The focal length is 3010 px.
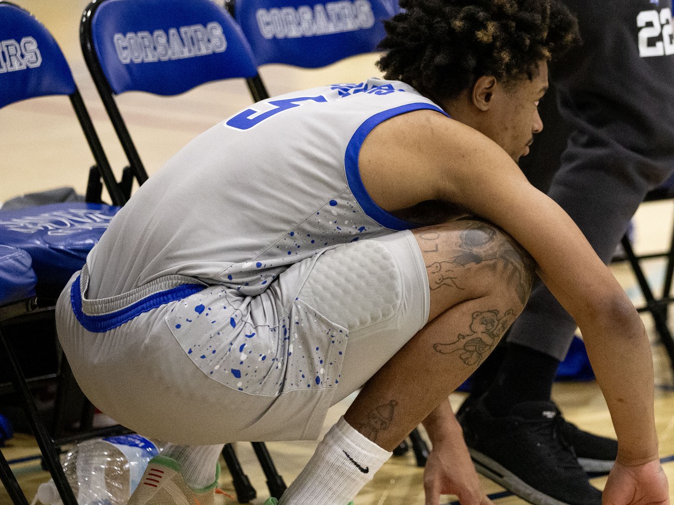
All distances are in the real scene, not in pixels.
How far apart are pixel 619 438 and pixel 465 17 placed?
0.76 m

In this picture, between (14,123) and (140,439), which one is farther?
(14,123)

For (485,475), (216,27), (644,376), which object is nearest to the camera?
(644,376)

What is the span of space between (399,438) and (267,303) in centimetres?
33

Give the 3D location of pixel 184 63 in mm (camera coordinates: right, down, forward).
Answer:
(-342, -424, 6777)

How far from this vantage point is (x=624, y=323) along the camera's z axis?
4.33 metres

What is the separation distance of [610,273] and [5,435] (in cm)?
273

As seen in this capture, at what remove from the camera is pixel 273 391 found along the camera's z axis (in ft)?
14.7

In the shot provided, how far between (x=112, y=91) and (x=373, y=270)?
7.24ft

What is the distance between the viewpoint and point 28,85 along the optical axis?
6448 millimetres

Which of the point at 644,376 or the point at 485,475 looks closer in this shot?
the point at 644,376

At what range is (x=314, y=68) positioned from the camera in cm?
729

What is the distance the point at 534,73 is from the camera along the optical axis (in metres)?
4.79

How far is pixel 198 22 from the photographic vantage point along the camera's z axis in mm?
6815

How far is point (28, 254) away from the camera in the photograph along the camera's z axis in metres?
5.40

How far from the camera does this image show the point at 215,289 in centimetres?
448

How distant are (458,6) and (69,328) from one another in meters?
0.80

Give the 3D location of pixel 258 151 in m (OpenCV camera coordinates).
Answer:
(-0.12, -0.15, 4.52)

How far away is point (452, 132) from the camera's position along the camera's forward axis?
443 centimetres

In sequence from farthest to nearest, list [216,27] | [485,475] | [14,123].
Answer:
[14,123] → [216,27] → [485,475]

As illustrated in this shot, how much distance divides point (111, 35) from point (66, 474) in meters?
1.09

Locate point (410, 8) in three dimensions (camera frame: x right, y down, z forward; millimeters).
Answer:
(118, -395, 4866)

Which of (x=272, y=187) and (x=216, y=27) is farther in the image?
(x=216, y=27)
